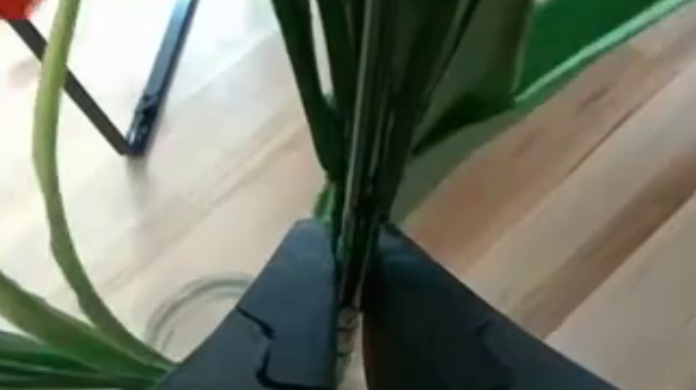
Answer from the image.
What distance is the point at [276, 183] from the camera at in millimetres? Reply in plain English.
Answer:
From where the picture was taken, the point at [276, 183] is about 363 millimetres away.
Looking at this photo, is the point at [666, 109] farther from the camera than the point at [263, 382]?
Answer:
Yes.
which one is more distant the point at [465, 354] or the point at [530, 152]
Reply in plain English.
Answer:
For the point at [465, 354] versus the point at [530, 152], the deeper object is the point at [530, 152].
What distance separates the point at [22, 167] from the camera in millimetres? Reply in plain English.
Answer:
The point at [22, 167] has a depth from the camera of 392 millimetres.
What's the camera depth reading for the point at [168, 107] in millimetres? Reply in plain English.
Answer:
The camera sees the point at [168, 107] at a depth of 396 millimetres.
